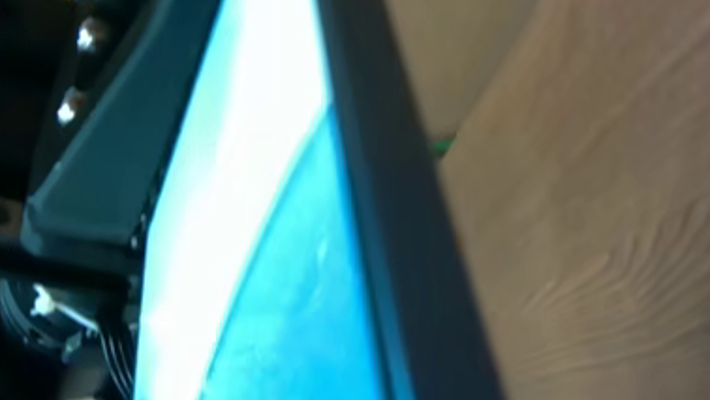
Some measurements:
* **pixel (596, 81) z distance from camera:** 491 mm
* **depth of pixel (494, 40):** 682 mm
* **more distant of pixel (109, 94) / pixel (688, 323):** pixel (688, 323)
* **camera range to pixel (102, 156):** 108 mm
